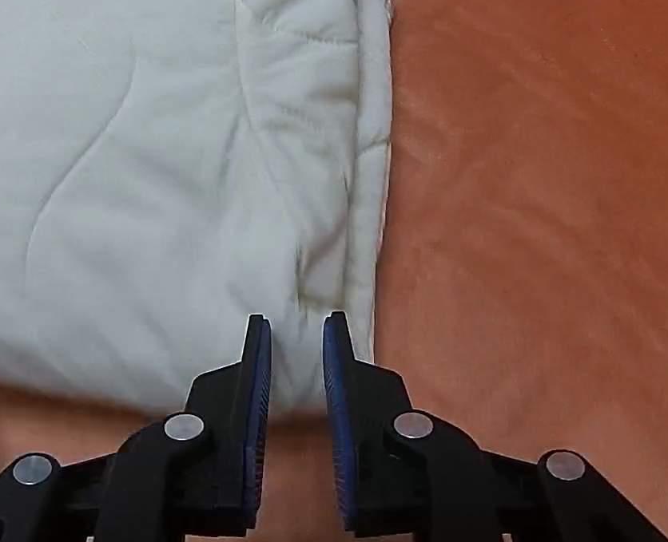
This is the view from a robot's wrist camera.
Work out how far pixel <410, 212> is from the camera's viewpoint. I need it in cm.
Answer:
22 centimeters
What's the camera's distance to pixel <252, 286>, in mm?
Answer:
139 millimeters
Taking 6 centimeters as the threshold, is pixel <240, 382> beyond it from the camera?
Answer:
Yes
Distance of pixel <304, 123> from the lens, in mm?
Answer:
158 millimeters
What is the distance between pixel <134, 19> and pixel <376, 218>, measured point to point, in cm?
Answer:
12 centimeters
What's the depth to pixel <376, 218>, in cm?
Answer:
19 centimeters
